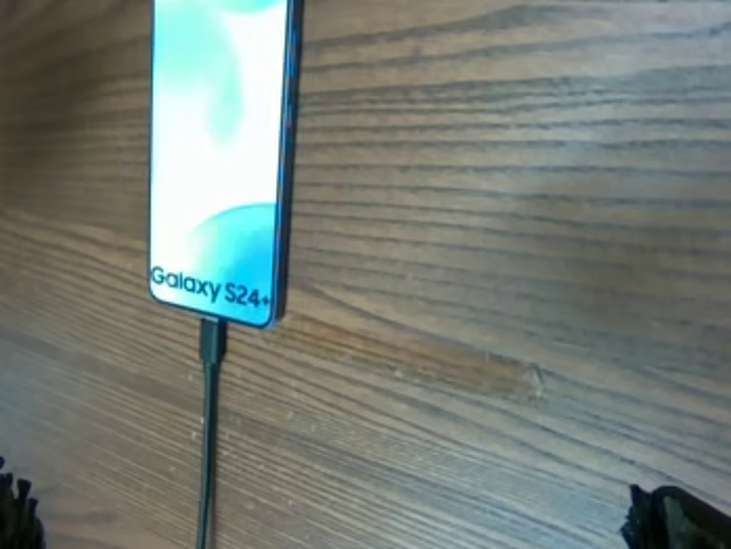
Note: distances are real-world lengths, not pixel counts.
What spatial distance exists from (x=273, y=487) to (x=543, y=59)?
0.228 metres

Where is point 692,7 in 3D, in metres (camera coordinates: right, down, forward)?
(0.107, -0.087, 0.223)

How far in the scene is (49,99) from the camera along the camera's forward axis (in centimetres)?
35.2

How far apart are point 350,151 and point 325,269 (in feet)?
0.171

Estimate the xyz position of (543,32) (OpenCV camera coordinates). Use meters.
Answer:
(0.064, -0.087, 0.244)

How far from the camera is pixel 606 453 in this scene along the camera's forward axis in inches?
10.22

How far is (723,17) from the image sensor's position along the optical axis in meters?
0.220

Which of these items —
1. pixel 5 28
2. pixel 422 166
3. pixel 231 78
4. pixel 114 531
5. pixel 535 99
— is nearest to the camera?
pixel 535 99

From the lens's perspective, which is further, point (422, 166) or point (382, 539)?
point (382, 539)

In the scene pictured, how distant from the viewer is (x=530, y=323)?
0.263m

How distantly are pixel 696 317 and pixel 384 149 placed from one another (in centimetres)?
13.1

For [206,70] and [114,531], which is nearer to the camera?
[206,70]

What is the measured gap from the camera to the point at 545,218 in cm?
25.4

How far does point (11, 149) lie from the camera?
1.217ft

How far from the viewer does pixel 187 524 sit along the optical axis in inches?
14.21

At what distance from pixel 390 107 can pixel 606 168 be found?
86 millimetres

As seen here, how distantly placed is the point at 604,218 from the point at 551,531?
126mm

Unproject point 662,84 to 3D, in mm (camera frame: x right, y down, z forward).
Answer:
(100, -64, 230)

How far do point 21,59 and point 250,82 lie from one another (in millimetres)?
153

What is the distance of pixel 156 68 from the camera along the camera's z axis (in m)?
0.313

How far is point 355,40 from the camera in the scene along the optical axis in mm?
274

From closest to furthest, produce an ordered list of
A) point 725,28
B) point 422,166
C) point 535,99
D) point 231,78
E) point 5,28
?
1. point 725,28
2. point 535,99
3. point 422,166
4. point 231,78
5. point 5,28

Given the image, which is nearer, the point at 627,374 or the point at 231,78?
the point at 627,374
